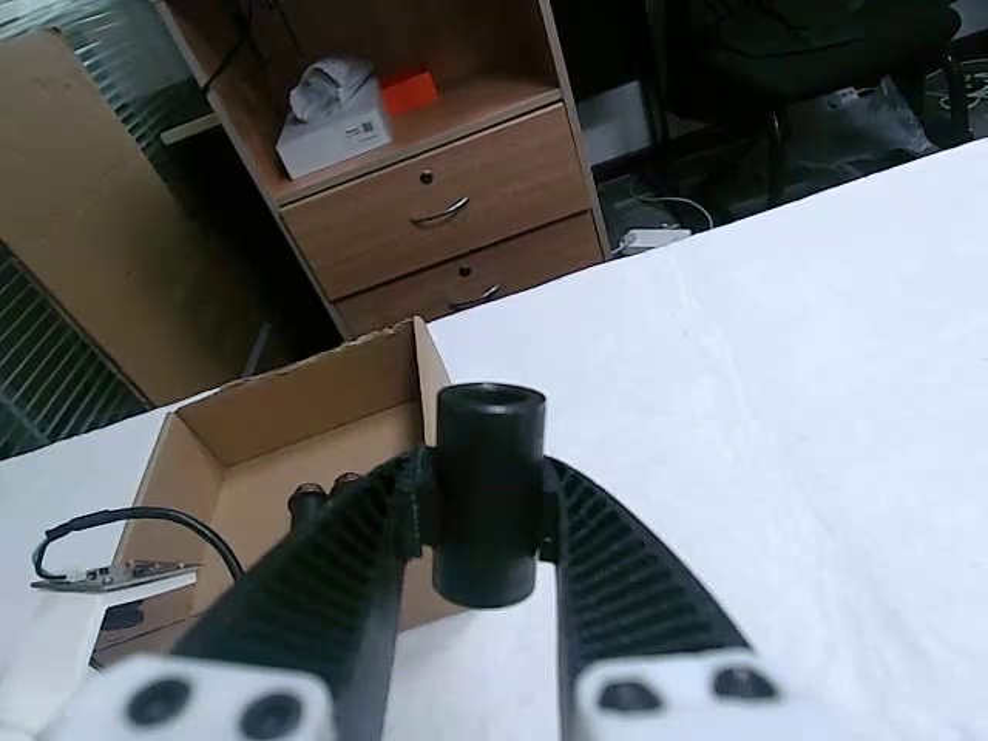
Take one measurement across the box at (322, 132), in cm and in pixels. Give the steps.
Real size ≈ 15.6 cm
Endpoints: (278, 150), (383, 109)
Apparent size = √((383 - 278)² + (150 - 109)²) = 113 px
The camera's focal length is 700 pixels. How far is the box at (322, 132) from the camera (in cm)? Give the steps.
Distance = focal length × real size / apparent size = 700 × 15.6 / 113 = 96.6 cm
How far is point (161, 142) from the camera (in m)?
1.150
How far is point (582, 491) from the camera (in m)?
0.125
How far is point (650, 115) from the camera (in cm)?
144.2
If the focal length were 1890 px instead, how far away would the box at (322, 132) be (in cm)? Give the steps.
Distance = focal length × real size / apparent size = 1890 × 15.6 / 113 = 260.9 cm
